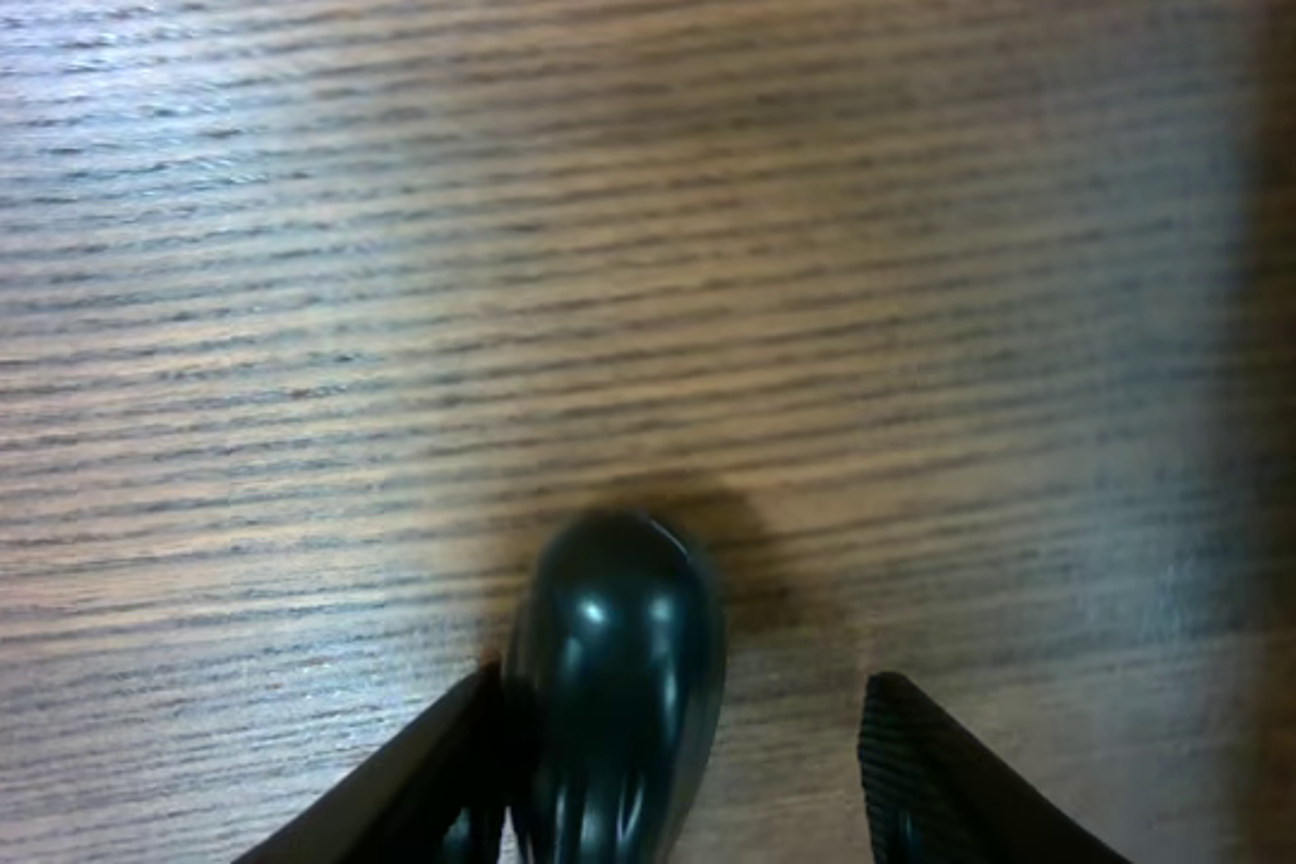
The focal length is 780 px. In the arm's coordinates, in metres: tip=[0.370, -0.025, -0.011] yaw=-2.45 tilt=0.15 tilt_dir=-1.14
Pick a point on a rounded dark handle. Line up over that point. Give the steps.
Rounded dark handle: pixel (615, 661)
Where the gripper would land: (683, 710)
Offset right in the picture ≈ -0.007 m
Offset up in the picture ≈ 0.015 m
Picture right, in the arm's axes = (cos(yaw), sin(yaw)) = (cos(-2.45), sin(-2.45)) = (-0.770, -0.638)
Picture up, in the arm's axes = (-sin(yaw), cos(yaw)) = (0.638, -0.770)
Move = offset right × picture right + offset up × picture up = -0.007 × (-0.770, -0.638) + 0.015 × (0.638, -0.770) = (0.015, -0.007) m
New position = tip + move = (0.370, -0.025) + (0.015, -0.007) = (0.385, -0.032) m
Length of the move = √(0.015² + (-0.007)²) = 0.017 m
Lined up before the move (within 0.02 m)? 0.017 < 0.02, so yes
